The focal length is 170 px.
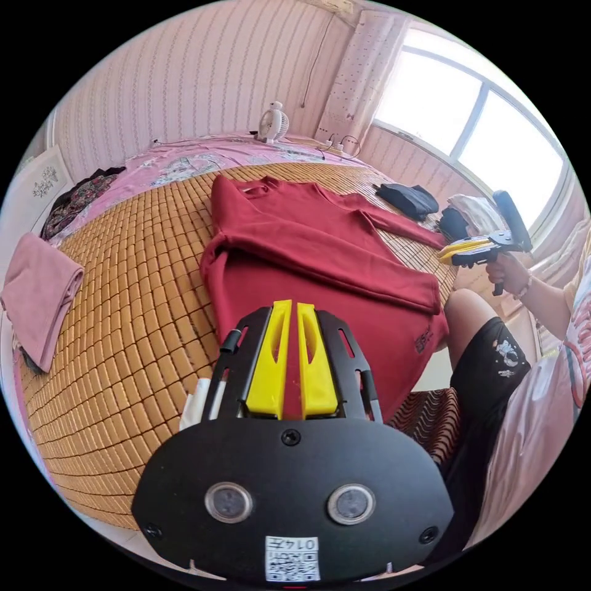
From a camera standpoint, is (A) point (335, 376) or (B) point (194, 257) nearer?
(A) point (335, 376)

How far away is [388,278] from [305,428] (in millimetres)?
362

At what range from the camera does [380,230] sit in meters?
0.47

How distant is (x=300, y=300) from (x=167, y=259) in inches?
10.40

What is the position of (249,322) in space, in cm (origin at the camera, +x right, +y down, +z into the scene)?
(-2.9, 1.3, 10.0)

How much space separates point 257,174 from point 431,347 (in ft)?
2.42

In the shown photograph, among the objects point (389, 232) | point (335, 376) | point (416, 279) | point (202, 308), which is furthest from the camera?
point (389, 232)

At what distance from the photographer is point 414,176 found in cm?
114.4

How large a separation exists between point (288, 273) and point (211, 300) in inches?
5.22

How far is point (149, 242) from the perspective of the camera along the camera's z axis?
0.913 feet

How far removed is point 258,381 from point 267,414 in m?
0.01

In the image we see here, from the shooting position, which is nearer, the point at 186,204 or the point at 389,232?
the point at 186,204

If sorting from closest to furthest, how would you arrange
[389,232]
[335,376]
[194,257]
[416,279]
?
[335,376], [194,257], [416,279], [389,232]

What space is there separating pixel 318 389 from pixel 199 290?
254mm

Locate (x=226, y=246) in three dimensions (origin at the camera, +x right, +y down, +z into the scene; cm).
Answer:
(-12.1, -9.1, 26.9)

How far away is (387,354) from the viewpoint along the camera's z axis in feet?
0.83

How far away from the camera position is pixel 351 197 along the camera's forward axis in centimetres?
49.1

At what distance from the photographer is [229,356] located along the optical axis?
7.8 centimetres

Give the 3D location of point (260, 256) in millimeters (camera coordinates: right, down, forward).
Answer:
(-66, -76, 289)

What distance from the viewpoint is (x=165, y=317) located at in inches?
8.41

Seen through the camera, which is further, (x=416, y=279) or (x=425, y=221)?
(x=425, y=221)

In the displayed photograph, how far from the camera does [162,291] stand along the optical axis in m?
0.23

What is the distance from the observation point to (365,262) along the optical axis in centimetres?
34.8
